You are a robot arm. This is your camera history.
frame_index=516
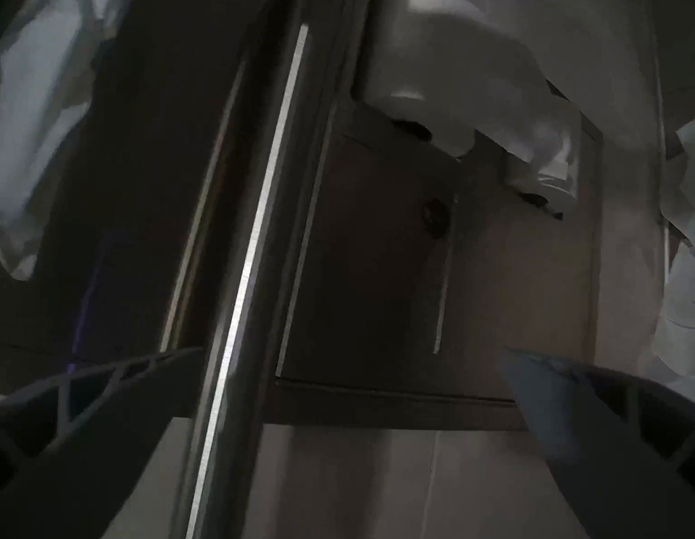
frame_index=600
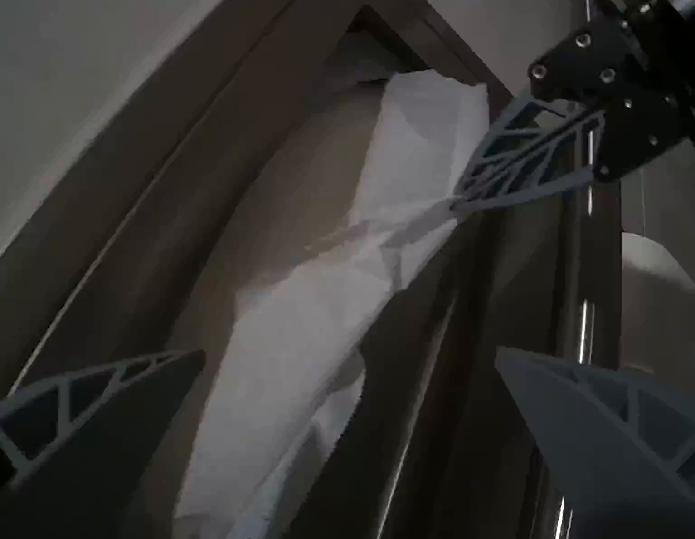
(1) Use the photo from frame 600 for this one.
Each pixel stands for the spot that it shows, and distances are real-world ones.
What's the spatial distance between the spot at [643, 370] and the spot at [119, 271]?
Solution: 332 mm or so.
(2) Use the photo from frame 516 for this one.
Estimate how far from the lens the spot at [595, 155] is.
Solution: The depth is 635 mm.
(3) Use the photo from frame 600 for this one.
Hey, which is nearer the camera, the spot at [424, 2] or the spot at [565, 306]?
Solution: Pretty sure it's the spot at [565, 306].
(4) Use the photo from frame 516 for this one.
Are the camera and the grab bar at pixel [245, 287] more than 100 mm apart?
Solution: Yes
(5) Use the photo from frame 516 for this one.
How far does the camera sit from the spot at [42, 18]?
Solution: About 215 mm from the camera.
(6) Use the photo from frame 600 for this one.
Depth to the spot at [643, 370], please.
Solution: Roughly 296 mm.
